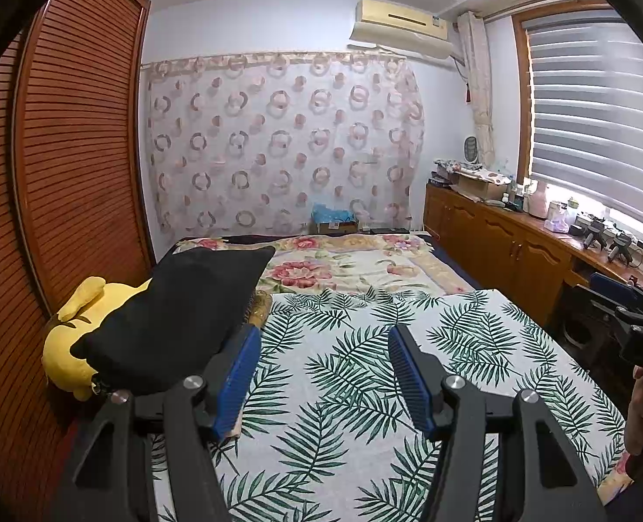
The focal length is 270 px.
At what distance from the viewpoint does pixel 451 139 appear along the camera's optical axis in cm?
206.7

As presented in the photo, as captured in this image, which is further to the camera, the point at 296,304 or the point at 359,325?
the point at 296,304

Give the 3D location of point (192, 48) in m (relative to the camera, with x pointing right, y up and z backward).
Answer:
(-1.014, 1.651, -1.412)

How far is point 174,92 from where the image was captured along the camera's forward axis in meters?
1.531

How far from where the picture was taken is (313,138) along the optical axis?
6.296 ft

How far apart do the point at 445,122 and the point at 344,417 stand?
2489 mm

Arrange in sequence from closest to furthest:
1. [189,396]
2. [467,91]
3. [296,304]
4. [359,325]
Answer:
[189,396], [359,325], [296,304], [467,91]

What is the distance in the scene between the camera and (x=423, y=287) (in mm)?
1073

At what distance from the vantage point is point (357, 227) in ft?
6.624

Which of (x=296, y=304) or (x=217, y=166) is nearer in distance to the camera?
(x=296, y=304)

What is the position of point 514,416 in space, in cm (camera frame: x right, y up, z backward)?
(5.9, -4.8, -5.6)

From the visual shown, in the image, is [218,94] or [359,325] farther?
[218,94]

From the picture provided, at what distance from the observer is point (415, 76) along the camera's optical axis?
1783 millimetres

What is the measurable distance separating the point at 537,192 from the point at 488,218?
1.370 feet

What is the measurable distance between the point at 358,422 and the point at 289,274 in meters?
0.928

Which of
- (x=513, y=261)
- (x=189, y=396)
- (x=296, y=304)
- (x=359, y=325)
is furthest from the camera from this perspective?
(x=513, y=261)

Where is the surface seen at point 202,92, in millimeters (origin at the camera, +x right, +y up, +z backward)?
(-906, 1271, -1593)

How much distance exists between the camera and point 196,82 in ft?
5.060

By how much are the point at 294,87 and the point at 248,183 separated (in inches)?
32.92

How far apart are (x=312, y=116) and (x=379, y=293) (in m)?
1.542

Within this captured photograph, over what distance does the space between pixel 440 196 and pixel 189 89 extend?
7.240 ft

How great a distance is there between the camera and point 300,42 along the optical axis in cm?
155.7

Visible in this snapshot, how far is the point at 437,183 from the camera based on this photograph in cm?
208.0
